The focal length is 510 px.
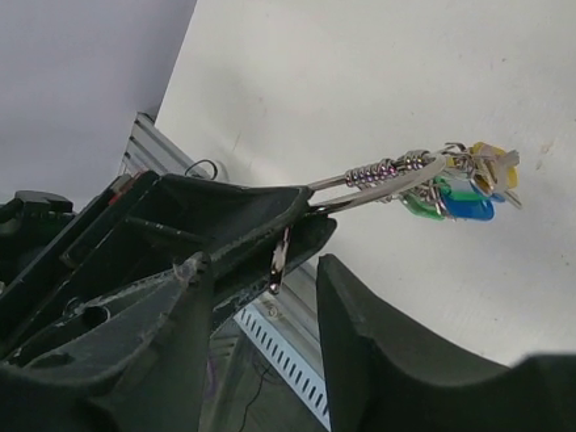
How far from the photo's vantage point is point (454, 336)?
0.429m

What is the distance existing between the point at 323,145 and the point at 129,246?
374 millimetres

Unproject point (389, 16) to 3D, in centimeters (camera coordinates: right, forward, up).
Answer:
(9.9, 49.6, 19.5)

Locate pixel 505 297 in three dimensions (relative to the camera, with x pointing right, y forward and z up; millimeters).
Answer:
(168, 402, -63)

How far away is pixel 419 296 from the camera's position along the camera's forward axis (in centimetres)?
45.5

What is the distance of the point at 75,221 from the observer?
0.665ft

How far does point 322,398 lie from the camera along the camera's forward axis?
0.529 meters

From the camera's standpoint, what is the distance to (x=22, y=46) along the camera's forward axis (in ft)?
2.240

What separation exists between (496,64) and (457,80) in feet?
0.115

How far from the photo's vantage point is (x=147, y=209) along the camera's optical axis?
0.202 meters

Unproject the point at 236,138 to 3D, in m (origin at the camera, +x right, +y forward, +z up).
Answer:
(-0.066, 0.651, 0.099)

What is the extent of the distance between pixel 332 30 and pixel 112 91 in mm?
410

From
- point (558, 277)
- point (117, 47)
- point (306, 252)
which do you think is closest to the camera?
point (306, 252)

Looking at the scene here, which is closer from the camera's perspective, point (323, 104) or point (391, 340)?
point (391, 340)

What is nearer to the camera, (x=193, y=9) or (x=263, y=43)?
(x=263, y=43)

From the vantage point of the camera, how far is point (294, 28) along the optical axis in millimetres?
588

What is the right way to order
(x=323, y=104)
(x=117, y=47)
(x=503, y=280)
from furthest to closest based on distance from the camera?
(x=117, y=47)
(x=323, y=104)
(x=503, y=280)

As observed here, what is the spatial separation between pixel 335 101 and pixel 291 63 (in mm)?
88

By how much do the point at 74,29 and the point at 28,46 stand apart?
0.068 meters

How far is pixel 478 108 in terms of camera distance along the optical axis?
0.427 metres

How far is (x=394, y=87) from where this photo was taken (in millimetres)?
486

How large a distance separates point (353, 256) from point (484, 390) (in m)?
0.470
